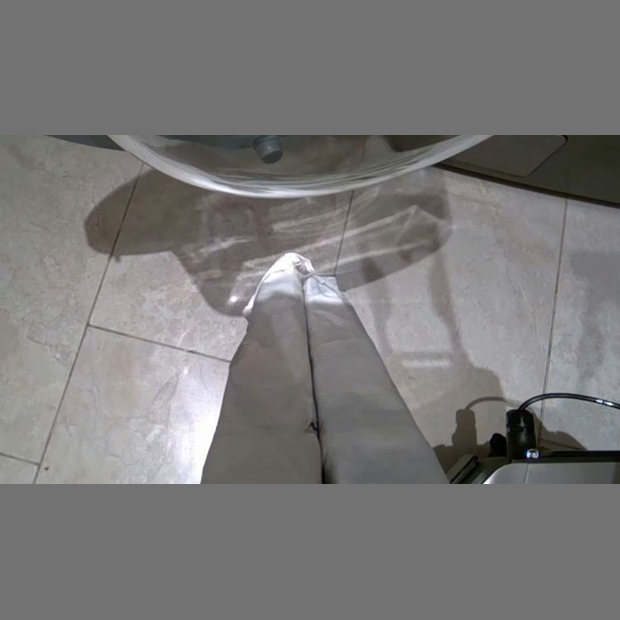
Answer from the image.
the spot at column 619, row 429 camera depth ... 31.3 inches
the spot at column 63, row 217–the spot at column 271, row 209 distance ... 13.4 inches
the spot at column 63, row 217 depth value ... 31.4 inches
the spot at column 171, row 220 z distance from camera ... 32.0 inches
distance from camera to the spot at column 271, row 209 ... 32.7 inches
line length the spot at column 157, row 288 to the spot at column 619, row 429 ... 28.4 inches
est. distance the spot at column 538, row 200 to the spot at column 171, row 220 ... 23.8 inches
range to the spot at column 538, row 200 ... 34.7 inches
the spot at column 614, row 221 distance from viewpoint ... 34.8 inches
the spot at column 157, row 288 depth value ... 30.8 inches
